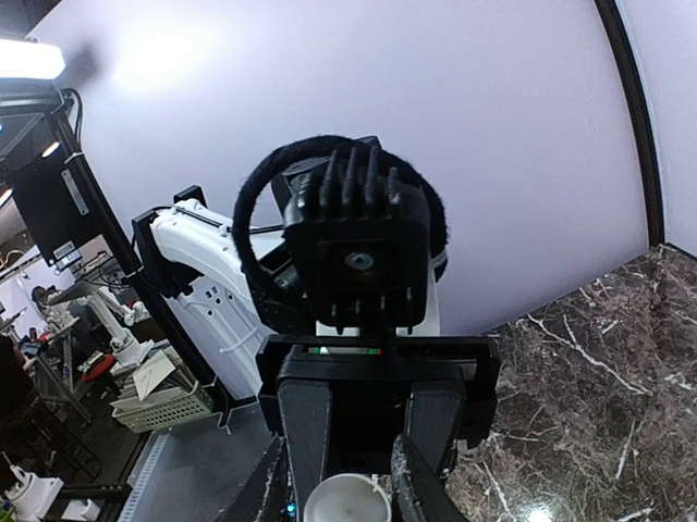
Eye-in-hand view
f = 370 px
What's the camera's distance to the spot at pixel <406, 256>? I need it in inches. I'd say 3.7in.
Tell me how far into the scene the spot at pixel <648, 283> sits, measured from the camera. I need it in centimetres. The depth is 50.9cm.
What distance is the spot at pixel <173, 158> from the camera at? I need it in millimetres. 575mm from the camera.
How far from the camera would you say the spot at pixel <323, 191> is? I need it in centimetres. About 8.8cm.
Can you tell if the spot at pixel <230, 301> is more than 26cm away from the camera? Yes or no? Yes.
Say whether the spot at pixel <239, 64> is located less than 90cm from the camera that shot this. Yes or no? Yes.
